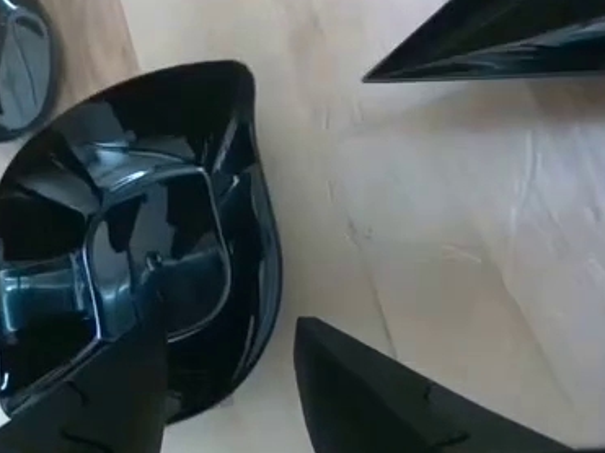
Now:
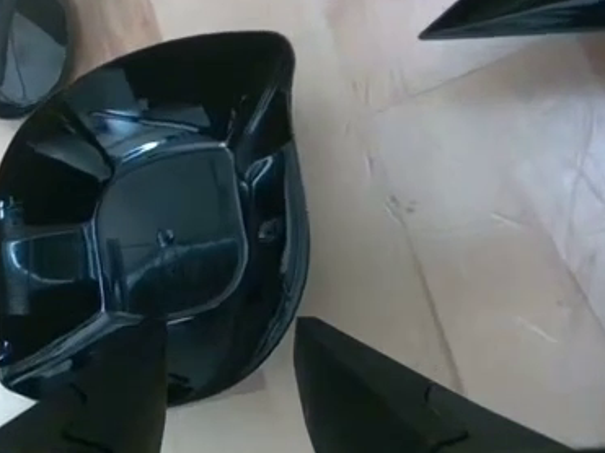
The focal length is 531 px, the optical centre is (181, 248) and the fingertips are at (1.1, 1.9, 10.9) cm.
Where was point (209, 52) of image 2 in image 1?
[182, 84]
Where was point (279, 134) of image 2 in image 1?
[244, 155]
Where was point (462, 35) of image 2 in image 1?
[400, 78]
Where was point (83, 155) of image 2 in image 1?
[72, 188]
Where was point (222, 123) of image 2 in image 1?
[200, 148]
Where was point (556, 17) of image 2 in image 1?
[493, 61]
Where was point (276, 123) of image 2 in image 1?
[241, 143]
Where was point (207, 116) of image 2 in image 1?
[190, 147]
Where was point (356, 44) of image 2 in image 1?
[318, 73]
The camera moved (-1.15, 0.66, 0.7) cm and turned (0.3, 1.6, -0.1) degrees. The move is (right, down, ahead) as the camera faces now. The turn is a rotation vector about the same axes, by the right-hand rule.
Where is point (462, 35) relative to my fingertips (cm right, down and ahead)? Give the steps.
Match in image 1: (400, 78)
Lens distortion: small
With the camera's turn undone = (400, 78) rotated by (-0.3, -1.6, 0.1) degrees = (383, 83)
Parallax in x = 383 − 462 = -79 px
Pixels from centre = 383 − 181 = 202 px
Depth = (focal length × move right − pixels from centre × move ahead) / parallax = (531 × (-1.15) − 202 × 0.7) / (-79) = (-610.65 − 141.4) / (-79) = -752.05 / (-79) = 9.5 cm
Right of the camera = (x − centre x) × depth / focal length = (462 − 181) × 9.5 / 531 = 5.0 cm
Down from the camera = (y − centre y) × depth / focal length = (35 − 248) × 9.5 / 531 = -3.8 cm
Offset = (right, down, depth) − fingertips = (5.0, -3.8, 9.5) − (1.1, 1.9, 10.9) = (3.9, -5.7, -1.4) cm
Between the fingers? no
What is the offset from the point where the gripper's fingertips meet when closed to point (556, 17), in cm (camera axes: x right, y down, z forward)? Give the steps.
Match in image 1: (493, 61)
Lens distortion: small
With the camera's turn undone = (493, 61) rotated by (-0.3, -1.6, 0.1) degrees = (473, 68)
Parallax in x = 473 − 556 = -83 px
Pixels from centre = 473 − 181 = 292 px
Depth = (focal length × move right − pixels from centre × move ahead) / parallax = (531 × (-1.15) − 292 × 0.7) / (-83) = (-610.65 − 204.4) / (-83) = -815.05 / (-83) = 9.8 cm
Right of the camera ≈ 7.1 cm
Down from the camera ≈ -4.3 cm
Offset = (right, down, depth) − fingertips = (7.1, -4.3, 9.8) − (1.1, 1.9, 10.9) = (6.0, -6.2, -1.1) cm
Between the fingers? no
